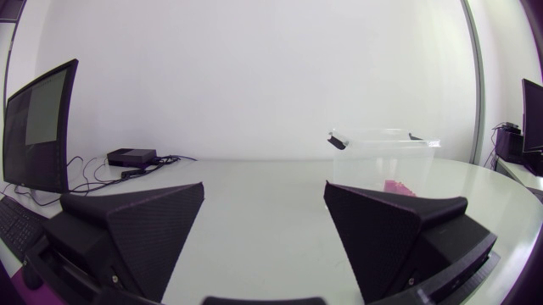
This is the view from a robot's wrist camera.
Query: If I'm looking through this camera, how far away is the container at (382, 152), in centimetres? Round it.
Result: around 34 centimetres
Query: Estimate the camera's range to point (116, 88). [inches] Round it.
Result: around 31 inches
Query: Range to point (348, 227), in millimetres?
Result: around 76 millimetres
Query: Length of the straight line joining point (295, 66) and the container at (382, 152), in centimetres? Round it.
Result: around 53 centimetres
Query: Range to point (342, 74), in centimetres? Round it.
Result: around 74 centimetres
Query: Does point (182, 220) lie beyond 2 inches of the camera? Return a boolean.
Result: true
